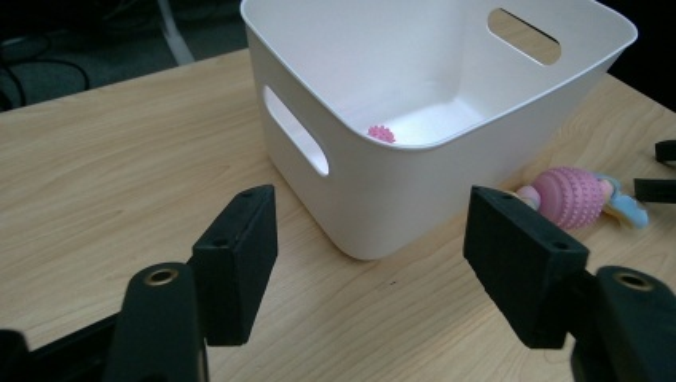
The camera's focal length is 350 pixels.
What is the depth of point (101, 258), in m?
0.267
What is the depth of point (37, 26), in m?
1.430
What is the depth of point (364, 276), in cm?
27.9
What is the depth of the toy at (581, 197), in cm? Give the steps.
Actual size ~ 4.8 cm
Edges: (581, 169), (581, 226)
Size in pixels = 226 - 169 = 57 px
Distance = focal length * actual size / size in pixels = 350 * 4.8 / 57 = 29.5 cm
